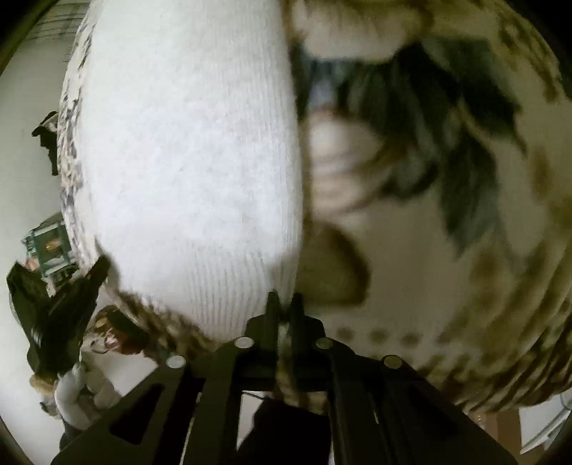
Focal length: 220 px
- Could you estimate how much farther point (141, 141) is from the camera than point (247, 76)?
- ~4.3 centimeters
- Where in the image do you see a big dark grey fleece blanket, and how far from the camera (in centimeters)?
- This image doesn't seem to have a big dark grey fleece blanket in it.
